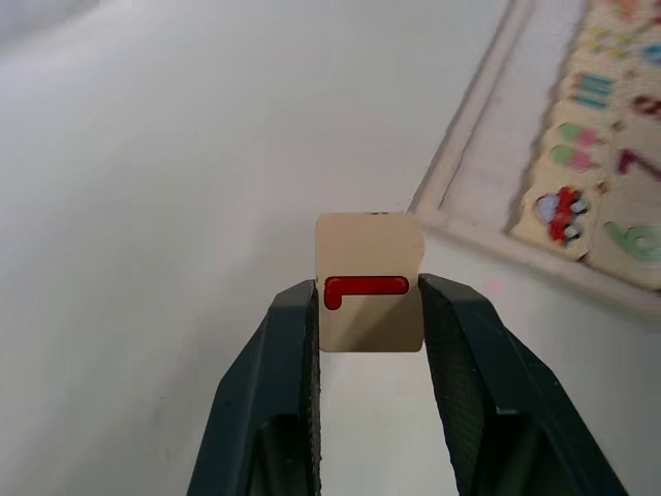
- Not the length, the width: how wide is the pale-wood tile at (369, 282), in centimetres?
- Best guess: 2.4 centimetres.
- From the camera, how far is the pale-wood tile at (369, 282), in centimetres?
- The camera is 9.9 centimetres from the pale-wood tile at (369, 282).
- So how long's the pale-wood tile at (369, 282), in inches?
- close to 1.3 inches
